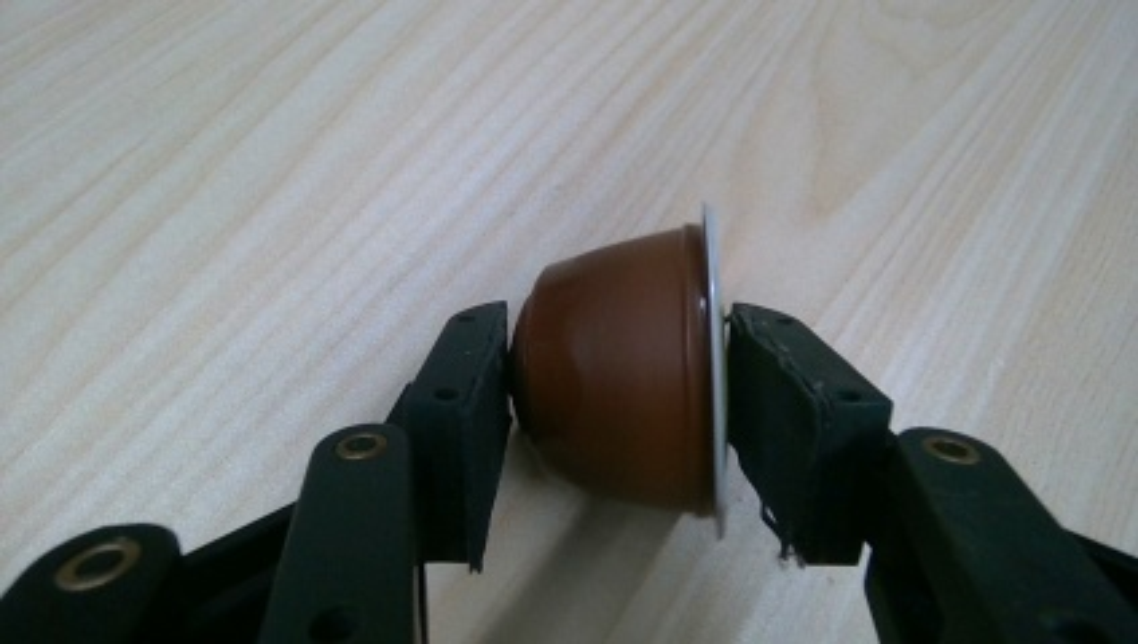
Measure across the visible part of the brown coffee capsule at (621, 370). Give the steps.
True size ~ 3.1 cm
Edges: (516, 370), (723, 370)
Apparent size = 723 - 516 = 207 px
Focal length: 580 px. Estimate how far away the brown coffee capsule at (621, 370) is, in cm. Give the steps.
Distance = focal length * true size / apparent size = 580 * 3.1 / 207 = 8.7 cm
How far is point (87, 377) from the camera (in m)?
0.12
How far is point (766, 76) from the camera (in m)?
0.16
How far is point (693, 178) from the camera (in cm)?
14.2
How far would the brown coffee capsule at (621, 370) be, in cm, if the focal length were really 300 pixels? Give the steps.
Distance = focal length * true size / apparent size = 300 * 3.1 / 207 = 4.5 cm
